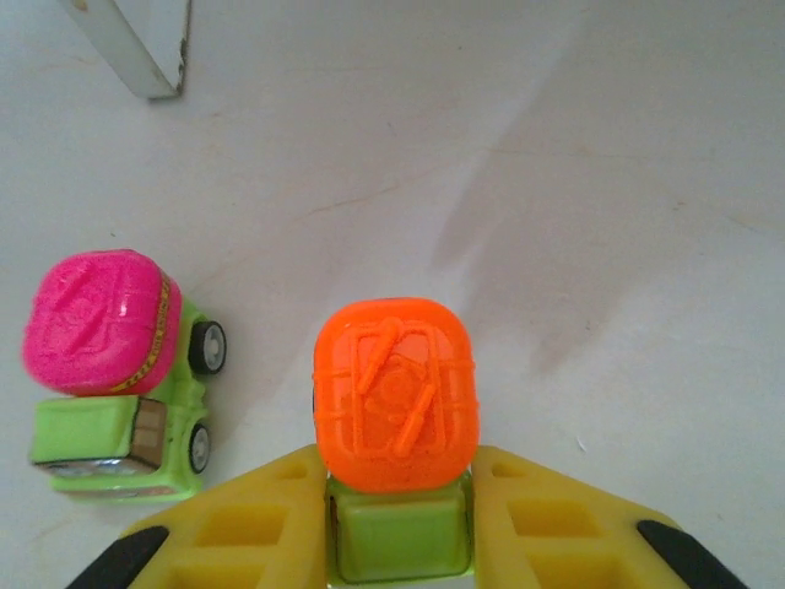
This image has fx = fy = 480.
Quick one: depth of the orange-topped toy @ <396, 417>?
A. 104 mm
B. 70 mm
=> B. 70 mm
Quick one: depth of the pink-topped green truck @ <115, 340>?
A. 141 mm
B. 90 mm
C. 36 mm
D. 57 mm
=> B. 90 mm
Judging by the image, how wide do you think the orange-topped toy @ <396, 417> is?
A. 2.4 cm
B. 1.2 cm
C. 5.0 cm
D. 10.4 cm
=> A. 2.4 cm
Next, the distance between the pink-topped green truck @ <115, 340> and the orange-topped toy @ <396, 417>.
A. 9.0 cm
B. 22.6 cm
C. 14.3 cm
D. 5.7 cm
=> D. 5.7 cm
